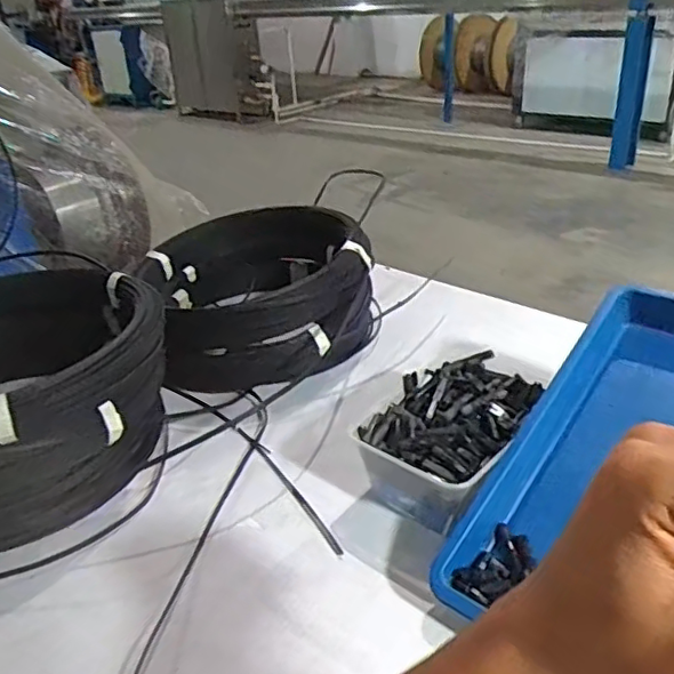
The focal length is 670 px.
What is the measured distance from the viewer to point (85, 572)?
20.69 inches

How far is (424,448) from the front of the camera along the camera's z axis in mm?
535

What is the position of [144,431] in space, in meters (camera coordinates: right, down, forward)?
(-0.177, 0.086, 0.614)

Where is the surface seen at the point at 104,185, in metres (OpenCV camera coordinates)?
(-0.525, -0.342, 1.513)

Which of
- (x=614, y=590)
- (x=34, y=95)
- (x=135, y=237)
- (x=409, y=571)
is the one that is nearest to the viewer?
(x=614, y=590)

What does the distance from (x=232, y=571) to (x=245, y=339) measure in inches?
9.85

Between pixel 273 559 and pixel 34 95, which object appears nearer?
pixel 273 559

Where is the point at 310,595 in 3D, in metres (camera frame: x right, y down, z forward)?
(-0.020, 0.194, 0.502)

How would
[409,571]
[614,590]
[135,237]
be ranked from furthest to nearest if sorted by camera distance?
[135,237]
[409,571]
[614,590]

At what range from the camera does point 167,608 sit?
1.599ft

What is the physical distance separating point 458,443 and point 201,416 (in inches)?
10.65

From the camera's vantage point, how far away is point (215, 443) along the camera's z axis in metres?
0.666

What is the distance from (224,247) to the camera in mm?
905

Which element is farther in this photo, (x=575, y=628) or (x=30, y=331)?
(x=30, y=331)

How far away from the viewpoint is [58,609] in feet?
1.624

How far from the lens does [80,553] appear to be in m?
0.545

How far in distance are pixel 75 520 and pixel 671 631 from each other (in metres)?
0.518

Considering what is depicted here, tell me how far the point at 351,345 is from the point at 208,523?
28.9cm

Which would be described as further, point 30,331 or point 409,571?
point 30,331

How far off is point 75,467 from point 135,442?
0.065 meters

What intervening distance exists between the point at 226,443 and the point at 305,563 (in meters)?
0.177

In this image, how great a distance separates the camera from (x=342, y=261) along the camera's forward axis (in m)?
0.725

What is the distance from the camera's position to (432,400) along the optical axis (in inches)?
22.76
